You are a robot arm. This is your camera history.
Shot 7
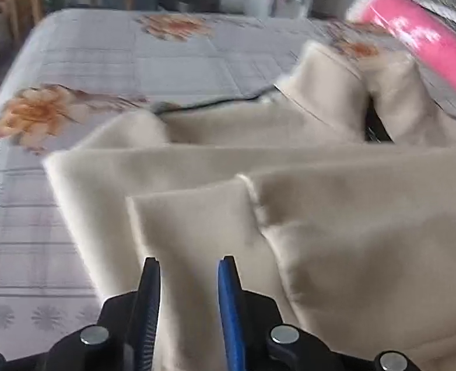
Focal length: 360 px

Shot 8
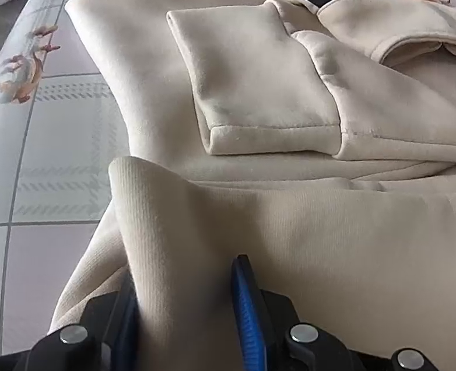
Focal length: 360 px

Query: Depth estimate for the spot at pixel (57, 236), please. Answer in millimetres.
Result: 135
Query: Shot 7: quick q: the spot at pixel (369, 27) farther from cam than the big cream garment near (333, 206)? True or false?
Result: true
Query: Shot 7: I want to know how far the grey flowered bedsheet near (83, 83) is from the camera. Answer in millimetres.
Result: 308
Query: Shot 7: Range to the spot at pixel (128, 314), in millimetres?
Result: 85
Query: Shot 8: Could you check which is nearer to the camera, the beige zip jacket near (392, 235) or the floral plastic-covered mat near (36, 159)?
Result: beige zip jacket
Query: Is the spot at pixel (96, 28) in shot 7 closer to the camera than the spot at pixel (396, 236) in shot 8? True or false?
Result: false
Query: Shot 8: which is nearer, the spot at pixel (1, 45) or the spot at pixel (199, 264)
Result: spot at pixel (199, 264)
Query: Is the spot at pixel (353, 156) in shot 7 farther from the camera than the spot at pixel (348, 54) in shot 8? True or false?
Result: true
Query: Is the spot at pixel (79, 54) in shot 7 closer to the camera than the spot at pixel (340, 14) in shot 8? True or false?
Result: false
